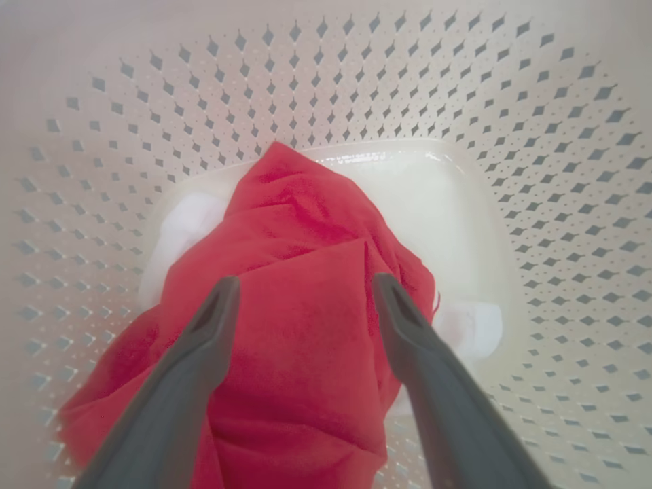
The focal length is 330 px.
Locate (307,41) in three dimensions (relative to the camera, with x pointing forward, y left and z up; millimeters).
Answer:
(195, 10, 118)

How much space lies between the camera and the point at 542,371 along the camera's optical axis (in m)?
0.18

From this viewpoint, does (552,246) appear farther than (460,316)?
No

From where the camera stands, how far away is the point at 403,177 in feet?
0.92

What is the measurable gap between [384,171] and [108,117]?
20.1 centimetres

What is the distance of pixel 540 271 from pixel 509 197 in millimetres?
51

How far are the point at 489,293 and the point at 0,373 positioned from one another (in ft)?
0.90

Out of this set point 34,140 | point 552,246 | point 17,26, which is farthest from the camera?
point 552,246

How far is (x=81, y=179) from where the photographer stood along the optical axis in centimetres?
19.8

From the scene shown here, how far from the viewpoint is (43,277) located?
0.525 ft

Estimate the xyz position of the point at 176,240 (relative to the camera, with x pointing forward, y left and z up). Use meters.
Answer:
(0.252, 0.115, 0.003)

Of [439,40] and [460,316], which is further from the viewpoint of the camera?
[460,316]

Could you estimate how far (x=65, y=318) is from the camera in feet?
0.55

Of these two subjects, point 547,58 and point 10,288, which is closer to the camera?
point 10,288

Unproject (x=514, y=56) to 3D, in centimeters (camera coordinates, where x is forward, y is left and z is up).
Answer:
(18.8, -10.6, 10.6)

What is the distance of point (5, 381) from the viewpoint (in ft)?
0.40

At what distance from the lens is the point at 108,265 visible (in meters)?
0.22

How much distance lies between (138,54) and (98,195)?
0.10 metres

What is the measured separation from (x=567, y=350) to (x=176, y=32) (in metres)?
0.26

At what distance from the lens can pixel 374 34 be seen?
0.20m

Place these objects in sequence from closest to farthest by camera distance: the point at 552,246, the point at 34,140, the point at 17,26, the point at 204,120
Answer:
the point at 17,26, the point at 34,140, the point at 552,246, the point at 204,120

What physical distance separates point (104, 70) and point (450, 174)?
0.23 meters

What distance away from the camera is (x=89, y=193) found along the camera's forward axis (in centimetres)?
20.7
